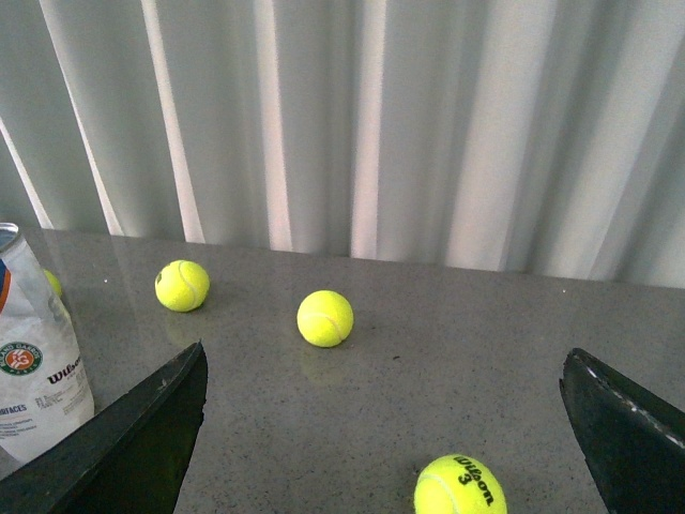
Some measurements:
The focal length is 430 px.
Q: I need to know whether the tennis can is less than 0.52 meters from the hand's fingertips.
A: Yes.
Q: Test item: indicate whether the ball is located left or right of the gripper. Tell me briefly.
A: That's right.
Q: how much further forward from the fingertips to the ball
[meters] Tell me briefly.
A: Still 0.101 meters.
